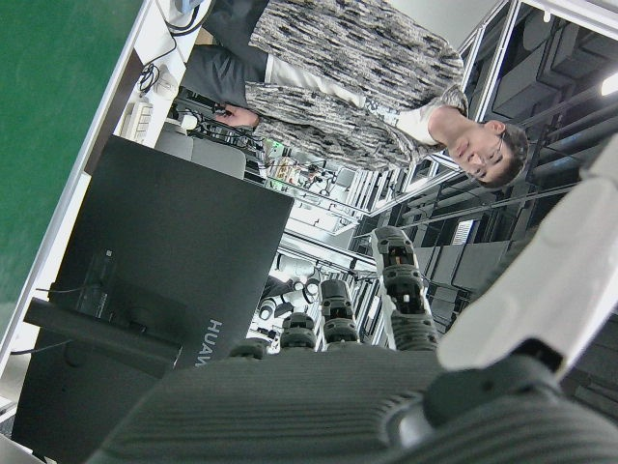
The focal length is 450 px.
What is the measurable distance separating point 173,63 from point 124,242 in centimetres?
47.1

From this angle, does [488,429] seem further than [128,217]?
No

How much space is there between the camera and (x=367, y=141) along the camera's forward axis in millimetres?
1337

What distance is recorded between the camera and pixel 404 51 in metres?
1.242

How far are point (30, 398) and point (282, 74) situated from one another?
94.7 centimetres

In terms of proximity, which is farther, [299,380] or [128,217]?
[128,217]

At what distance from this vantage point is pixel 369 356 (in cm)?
9.6

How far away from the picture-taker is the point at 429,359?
0.094 meters

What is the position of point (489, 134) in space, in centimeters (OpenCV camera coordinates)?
(47.8, -26.9, 119.8)

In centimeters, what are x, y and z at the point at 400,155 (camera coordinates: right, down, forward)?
(27.6, -24.5, 137.3)

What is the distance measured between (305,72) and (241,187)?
66.9 centimetres

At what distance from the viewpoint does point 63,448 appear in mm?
712

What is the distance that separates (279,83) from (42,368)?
0.892 metres

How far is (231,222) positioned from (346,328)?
487 mm

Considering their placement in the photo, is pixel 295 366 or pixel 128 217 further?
pixel 128 217

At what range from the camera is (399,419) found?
0.255 ft

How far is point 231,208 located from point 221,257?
0.251ft

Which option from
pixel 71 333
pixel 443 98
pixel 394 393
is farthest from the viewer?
pixel 443 98

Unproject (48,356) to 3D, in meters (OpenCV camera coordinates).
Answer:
(-0.410, 0.189, 0.700)

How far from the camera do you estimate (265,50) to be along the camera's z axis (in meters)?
1.201

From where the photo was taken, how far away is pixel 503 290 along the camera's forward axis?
0.078 meters

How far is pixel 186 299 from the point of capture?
67.6 cm

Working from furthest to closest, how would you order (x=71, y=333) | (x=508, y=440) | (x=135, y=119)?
(x=135, y=119)
(x=71, y=333)
(x=508, y=440)
